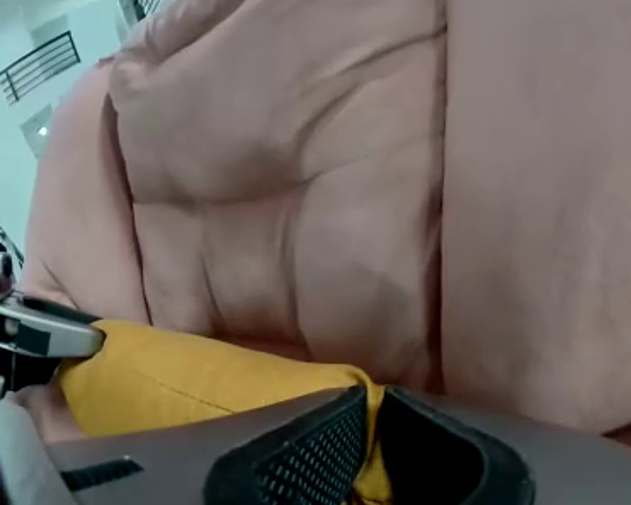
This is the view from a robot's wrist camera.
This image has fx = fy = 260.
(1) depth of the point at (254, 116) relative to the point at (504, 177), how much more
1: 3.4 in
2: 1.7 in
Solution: 1
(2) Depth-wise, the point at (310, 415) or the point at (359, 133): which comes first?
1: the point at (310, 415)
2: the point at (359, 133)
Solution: 1
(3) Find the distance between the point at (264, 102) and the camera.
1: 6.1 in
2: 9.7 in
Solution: 1
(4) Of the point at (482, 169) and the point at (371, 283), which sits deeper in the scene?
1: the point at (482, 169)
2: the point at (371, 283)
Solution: 2
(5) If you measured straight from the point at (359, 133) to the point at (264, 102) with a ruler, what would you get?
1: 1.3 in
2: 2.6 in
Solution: 2
